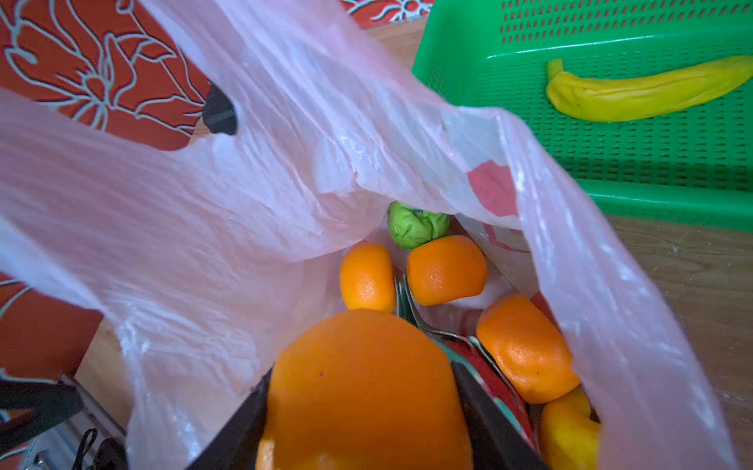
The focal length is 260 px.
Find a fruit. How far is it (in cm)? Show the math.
Position in the image: (445, 268)
Opposite edges: (407, 279), (485, 260)
Span in the image = sqrt((485 - 407)^2 + (279 - 260)^2) = 80 px
True span: about 7.7 cm
Distance = focal length * true span / span in the image = 260 * 7.7 / 80 = 25.0 cm
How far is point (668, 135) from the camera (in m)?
0.25
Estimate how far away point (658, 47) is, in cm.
28.0
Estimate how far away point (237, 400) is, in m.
0.17
